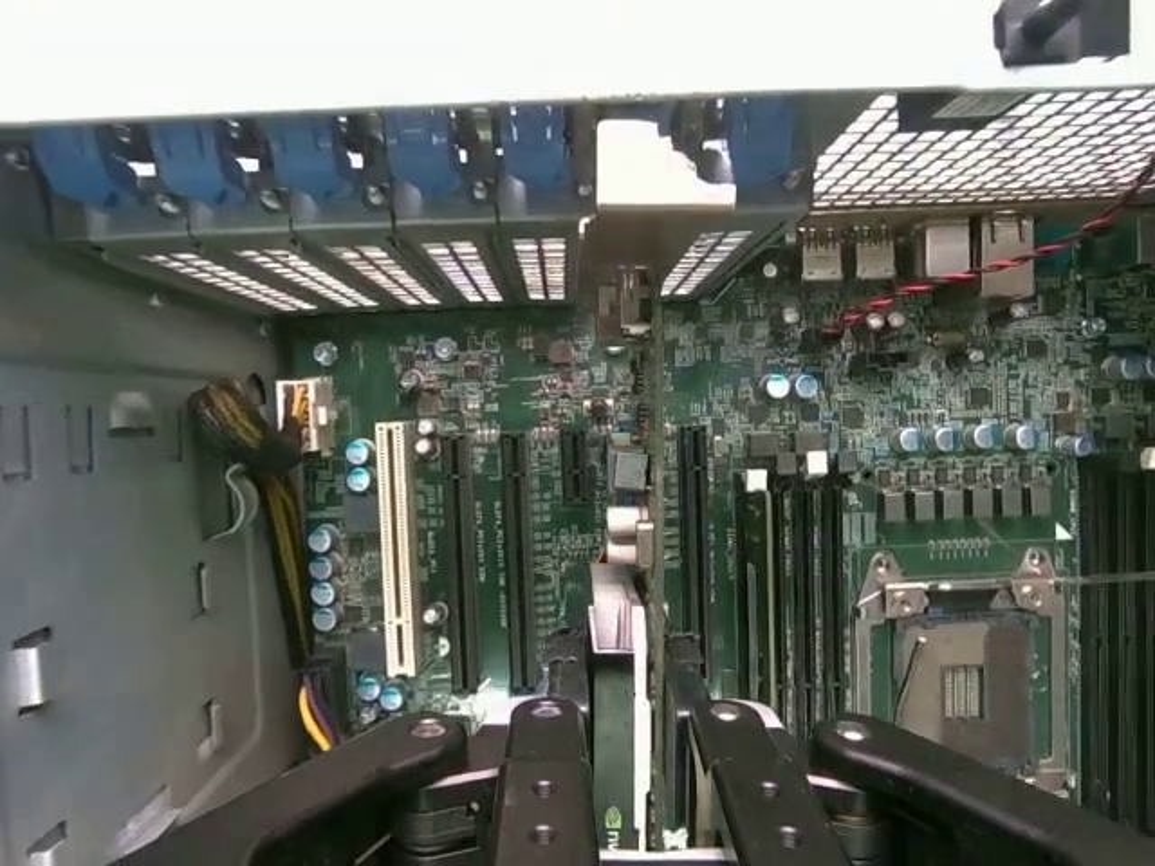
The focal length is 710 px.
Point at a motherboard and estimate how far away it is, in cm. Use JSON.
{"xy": [876, 491], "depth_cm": 24.9}
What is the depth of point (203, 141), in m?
0.122
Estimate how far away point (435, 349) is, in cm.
24.4
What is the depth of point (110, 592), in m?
0.154
